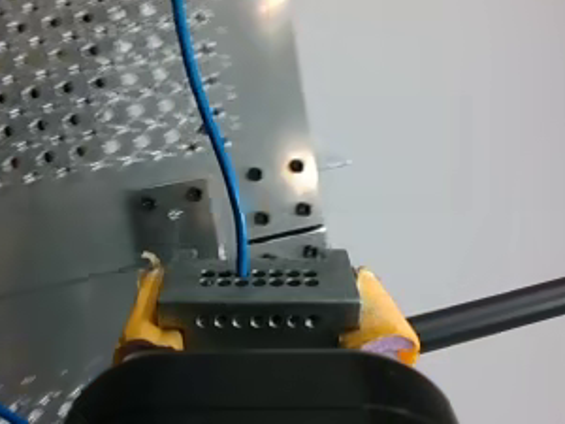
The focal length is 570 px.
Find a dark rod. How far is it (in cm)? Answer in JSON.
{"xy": [526, 302], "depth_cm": 46.4}
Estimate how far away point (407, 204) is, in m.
0.446
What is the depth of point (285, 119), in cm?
38.2
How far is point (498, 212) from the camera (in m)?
0.461
